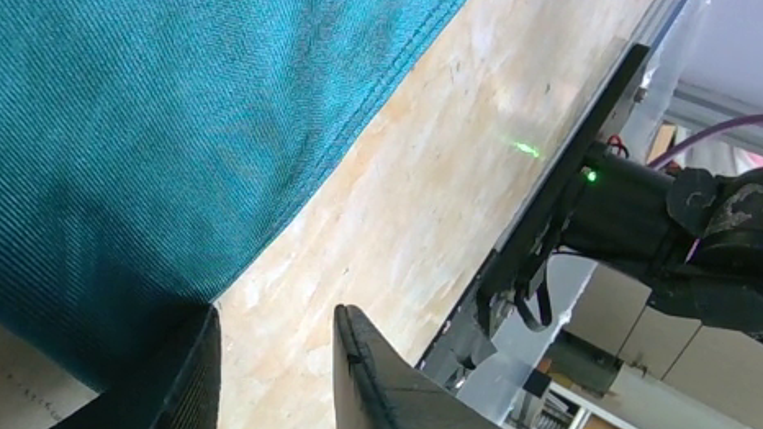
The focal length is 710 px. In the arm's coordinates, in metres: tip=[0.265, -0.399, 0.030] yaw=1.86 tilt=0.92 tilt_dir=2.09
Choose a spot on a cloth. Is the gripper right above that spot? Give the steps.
Cloth: at (59, 43)
Where the gripper would land: (224, 292)
Gap right in the picture ≈ -0.034 m
Gap up in the picture ≈ 0.072 m
Picture right, in the arm's axes = (cos(yaw), sin(yaw)) = (cos(1.86), sin(1.86)) = (-0.285, 0.958)
Picture up, in the arm's axes = (-sin(yaw), cos(yaw)) = (-0.958, -0.285)
Move = gap right × picture right + gap up × picture up = -0.034 × (-0.285, 0.958) + 0.072 × (-0.958, -0.285) = (-0.059, -0.053) m
Goal = tip + move = (0.265, -0.399) + (-0.059, -0.053) = (0.206, -0.452) m
Distance to move = √((-0.059)² + (-0.053)²) = 0.079 m
Lined up (within 0.02 m)? 0.079 ≥ 0.02, so no
